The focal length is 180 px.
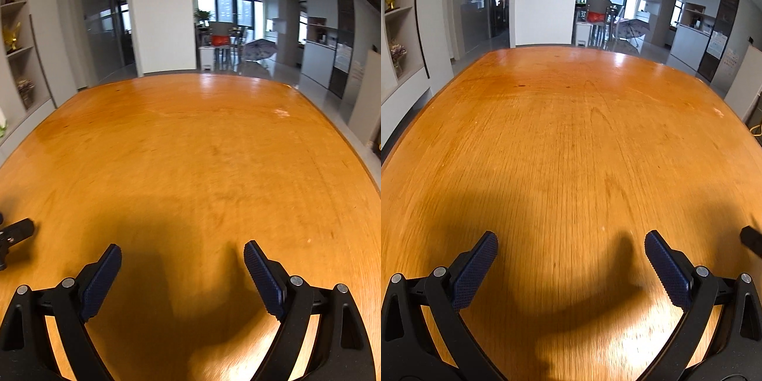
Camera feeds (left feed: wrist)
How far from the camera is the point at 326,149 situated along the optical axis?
0.206 metres

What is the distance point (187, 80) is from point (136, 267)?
0.440 meters

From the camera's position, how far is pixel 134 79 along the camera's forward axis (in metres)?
0.464

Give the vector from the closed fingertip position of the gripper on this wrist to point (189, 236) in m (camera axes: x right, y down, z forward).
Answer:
(0.004, -0.007, 0.005)

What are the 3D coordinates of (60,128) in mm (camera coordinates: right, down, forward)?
(-266, -132, 284)

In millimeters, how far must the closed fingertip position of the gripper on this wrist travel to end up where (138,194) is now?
66

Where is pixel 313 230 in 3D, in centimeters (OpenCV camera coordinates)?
(10.8, 3.4, 12.8)

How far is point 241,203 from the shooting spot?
0.151m

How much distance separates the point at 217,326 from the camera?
8.8cm

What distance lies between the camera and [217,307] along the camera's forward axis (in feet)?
0.319

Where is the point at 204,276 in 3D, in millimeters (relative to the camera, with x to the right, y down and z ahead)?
(10, 58, 112)

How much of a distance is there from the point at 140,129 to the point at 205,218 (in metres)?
0.166

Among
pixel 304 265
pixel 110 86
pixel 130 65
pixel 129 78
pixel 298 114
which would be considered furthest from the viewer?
pixel 130 65

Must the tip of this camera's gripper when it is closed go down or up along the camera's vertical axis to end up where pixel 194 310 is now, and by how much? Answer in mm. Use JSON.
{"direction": "down", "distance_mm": 35}

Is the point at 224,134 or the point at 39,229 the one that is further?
the point at 224,134

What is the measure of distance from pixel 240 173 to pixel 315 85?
3.882 meters

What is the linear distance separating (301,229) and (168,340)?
0.133 m

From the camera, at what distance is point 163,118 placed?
0.838ft

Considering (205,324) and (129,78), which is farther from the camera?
(129,78)

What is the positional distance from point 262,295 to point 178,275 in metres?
0.058

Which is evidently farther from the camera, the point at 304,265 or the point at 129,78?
the point at 129,78

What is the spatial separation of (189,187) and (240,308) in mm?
110

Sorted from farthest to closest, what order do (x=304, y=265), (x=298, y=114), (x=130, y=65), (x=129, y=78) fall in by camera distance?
(x=130, y=65), (x=129, y=78), (x=298, y=114), (x=304, y=265)

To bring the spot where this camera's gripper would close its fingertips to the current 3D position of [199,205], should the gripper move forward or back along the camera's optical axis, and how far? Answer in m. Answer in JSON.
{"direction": "forward", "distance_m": 0.022}

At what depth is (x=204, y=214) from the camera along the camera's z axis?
144 millimetres

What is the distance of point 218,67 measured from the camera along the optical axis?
7.867 ft

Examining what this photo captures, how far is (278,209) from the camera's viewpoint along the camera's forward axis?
145mm
